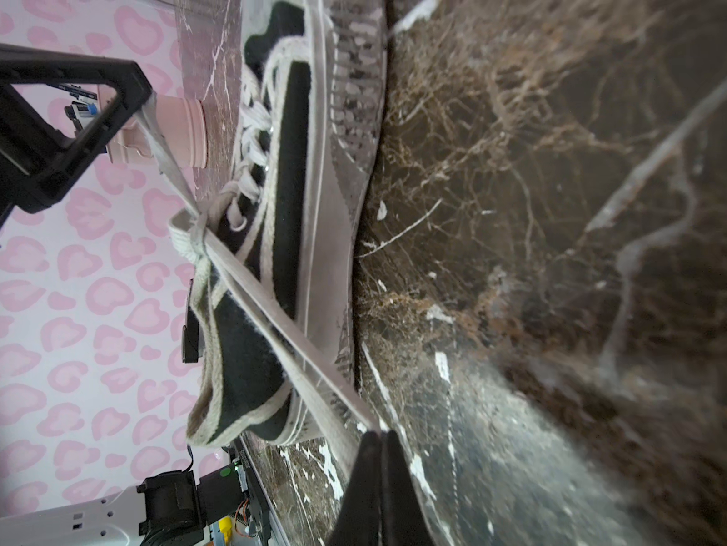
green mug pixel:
not in view
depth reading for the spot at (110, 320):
25.4 inches
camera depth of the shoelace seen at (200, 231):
5.4 inches
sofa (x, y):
not found
